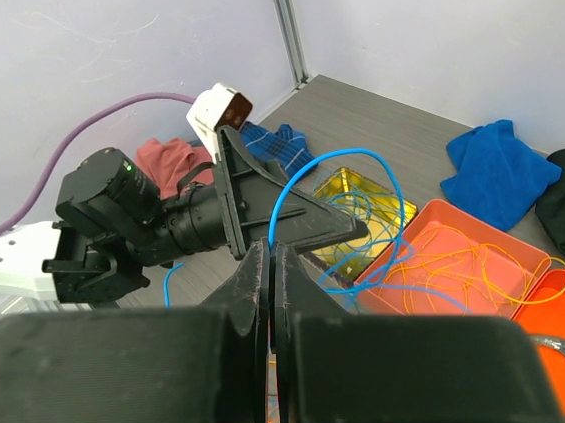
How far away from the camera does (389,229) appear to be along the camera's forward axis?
0.67m

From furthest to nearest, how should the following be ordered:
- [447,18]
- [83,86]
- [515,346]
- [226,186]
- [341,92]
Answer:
[341,92] > [83,86] > [447,18] > [226,186] > [515,346]

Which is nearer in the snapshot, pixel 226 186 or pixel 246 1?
pixel 226 186

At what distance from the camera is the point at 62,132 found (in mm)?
701

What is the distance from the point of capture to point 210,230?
1.114 ft

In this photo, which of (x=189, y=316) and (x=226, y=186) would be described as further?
(x=226, y=186)

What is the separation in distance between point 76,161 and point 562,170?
2.782 feet

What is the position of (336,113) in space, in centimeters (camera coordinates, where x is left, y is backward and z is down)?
(-12.2, -88.3, -22.2)

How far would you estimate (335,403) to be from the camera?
30 mm

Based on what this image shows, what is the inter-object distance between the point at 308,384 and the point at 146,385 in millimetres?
13

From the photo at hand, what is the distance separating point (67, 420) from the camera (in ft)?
0.10

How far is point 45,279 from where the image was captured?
13.50 inches

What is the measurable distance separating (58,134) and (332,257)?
21.07 inches

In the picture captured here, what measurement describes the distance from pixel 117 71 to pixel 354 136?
0.48 meters

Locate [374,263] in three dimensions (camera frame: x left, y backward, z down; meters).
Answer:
(-0.135, -0.577, 0.076)

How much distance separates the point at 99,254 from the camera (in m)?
0.35

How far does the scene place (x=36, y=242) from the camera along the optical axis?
0.35 meters

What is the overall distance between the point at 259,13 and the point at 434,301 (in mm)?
699

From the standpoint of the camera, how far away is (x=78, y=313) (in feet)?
0.11

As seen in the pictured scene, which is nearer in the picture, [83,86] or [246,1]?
[83,86]

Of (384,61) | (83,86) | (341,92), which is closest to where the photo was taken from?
(83,86)

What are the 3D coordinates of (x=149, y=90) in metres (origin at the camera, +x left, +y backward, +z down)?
(0.265, -0.775, -0.242)

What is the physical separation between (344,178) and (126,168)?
0.48 metres
